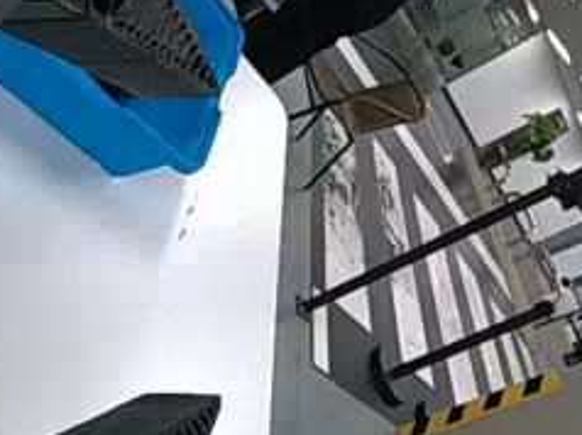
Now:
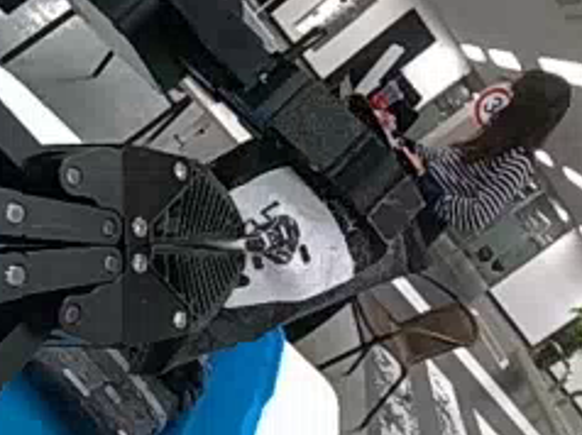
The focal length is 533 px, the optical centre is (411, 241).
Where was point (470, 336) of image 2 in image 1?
[417, 112]
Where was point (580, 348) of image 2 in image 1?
[524, 154]
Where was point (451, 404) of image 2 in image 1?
[392, 183]
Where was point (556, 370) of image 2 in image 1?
[496, 171]
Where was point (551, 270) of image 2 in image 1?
[511, 74]
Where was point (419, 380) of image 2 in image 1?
[364, 157]
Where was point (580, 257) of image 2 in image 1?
[542, 64]
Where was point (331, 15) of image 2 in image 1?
out of view
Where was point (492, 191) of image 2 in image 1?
out of view
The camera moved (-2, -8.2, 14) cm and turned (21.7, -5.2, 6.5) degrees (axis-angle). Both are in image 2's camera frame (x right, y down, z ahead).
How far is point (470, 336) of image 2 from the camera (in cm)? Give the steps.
In image 1: (417, 112)
Lens distortion: small
Corrected for the turn = (417, 112) rotated by (-21.7, 5.2, -6.5) degrees = (462, 314)
Disparity in y = 314 - 336 = -22 px
Pixels from centre = 314 - 241 = 73 px
Depth = (focal length * move down - pixels from centre * move ahead) / disparity = (533 * (-8.2) - 73 * 14) / (-22) = (-4370.6 - 1022) / (-22) = -5392.6 / (-22) = 245.1 cm
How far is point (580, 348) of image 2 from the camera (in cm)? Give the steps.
In image 1: (524, 154)
Lens distortion: small
Corrected for the turn = (524, 154) rotated by (-21.7, 5.2, -6.5) degrees = (578, 343)
Disparity in y = 343 - 348 = -5 px, too small to triangulate
Estimated depth ~ 565.5 cm
